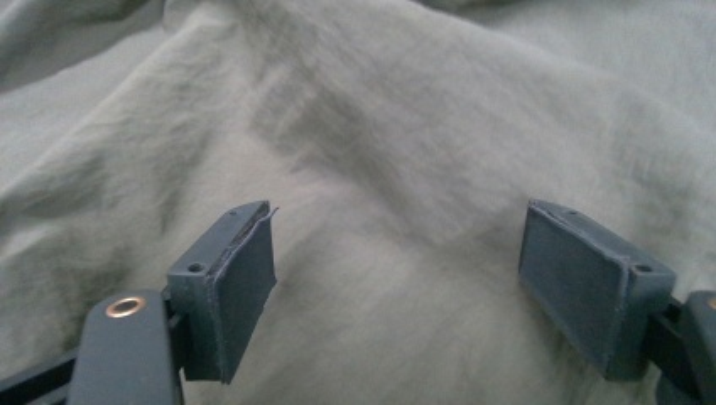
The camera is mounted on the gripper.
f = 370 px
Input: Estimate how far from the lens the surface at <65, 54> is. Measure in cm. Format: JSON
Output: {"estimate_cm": 16.4}
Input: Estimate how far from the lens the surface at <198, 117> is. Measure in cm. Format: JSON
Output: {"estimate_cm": 15.1}
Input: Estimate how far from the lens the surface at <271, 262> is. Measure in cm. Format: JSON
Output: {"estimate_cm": 9.7}
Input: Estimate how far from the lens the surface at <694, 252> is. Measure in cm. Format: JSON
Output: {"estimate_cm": 11.6}
